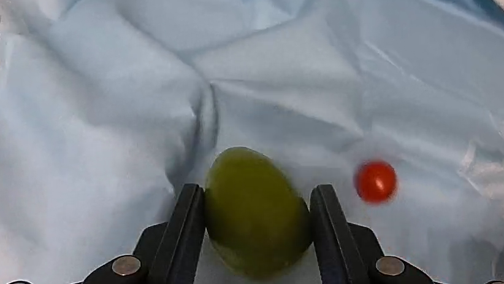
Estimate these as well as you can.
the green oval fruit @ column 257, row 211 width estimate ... 3.0 cm
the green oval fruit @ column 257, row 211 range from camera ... 10.4 cm
